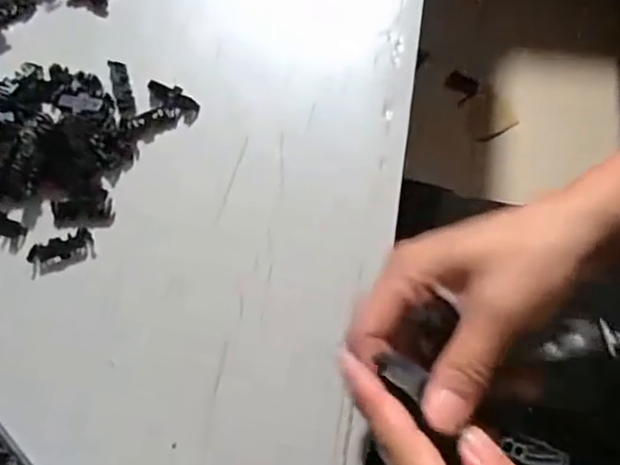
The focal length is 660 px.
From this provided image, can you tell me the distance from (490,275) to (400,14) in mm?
213

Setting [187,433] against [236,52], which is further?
[236,52]

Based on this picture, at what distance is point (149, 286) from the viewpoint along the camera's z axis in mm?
363

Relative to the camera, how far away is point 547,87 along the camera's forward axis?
3.291 ft

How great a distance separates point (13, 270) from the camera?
370mm

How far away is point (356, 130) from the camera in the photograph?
0.386m

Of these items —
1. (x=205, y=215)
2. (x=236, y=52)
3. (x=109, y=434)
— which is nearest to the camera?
(x=109, y=434)

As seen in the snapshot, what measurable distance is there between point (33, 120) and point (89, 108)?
0.034m

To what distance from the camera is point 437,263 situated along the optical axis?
28.1cm

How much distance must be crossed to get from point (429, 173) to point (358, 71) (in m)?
0.614

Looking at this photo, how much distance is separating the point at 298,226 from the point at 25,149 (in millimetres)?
167

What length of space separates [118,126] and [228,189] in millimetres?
77

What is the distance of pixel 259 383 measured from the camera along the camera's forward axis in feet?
1.147

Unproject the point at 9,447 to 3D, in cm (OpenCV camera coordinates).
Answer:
(-14.4, 10.3, 32.5)

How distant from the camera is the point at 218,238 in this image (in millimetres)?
373

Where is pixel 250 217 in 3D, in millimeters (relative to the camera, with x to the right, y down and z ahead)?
(-34, -9, 376)

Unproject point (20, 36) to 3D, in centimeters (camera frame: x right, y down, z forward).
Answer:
(-18.8, -12.8, 42.4)

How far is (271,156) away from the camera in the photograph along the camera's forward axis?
1.262ft

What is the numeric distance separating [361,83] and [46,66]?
0.197 metres

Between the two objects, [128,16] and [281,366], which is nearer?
[281,366]

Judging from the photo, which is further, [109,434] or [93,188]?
[93,188]

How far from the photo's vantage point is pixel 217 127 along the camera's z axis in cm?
38.9

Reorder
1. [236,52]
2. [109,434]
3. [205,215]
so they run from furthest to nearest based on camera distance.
[236,52], [205,215], [109,434]
